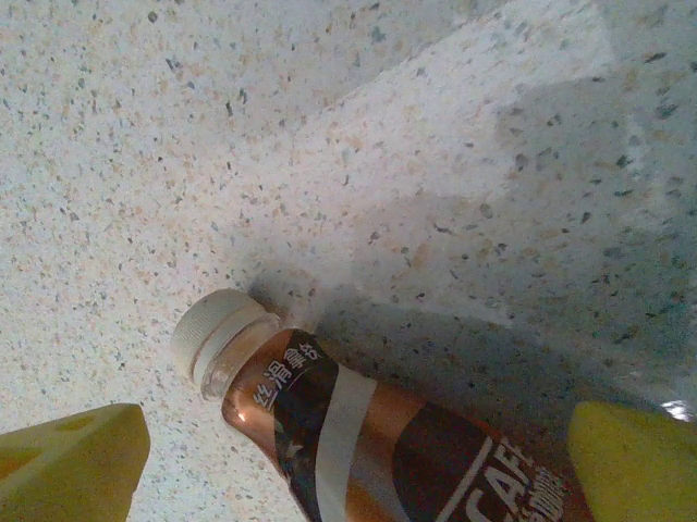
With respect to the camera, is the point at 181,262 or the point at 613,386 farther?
the point at 181,262

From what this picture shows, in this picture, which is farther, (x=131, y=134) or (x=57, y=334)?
(x=57, y=334)

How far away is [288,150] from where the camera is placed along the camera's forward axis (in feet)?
0.427

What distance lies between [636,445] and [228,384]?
9.6 centimetres

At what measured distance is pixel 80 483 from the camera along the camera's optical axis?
2.81 inches

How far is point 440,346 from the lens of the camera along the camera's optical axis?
0.129 metres

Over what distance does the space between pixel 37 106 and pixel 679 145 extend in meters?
0.214

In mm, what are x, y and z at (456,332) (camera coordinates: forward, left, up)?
(126, -31, -20)

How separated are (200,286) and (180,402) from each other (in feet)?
0.199

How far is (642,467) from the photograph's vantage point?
72mm

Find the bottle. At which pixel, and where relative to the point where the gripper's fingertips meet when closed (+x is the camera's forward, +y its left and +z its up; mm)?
(359, 436), offset (9, -1, -7)

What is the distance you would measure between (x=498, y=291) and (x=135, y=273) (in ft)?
0.459

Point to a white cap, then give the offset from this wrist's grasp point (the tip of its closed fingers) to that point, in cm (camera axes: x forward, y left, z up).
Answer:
(219, 332), offset (3.2, 4.0, 1.5)

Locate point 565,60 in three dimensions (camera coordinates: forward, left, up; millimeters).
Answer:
(96, -49, 47)

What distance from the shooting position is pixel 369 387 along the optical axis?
114mm

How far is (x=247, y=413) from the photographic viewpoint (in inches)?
4.55

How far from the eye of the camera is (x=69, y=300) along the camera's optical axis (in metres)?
0.196

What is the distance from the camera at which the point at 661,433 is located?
73 millimetres

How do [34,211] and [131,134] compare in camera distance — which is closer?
[131,134]
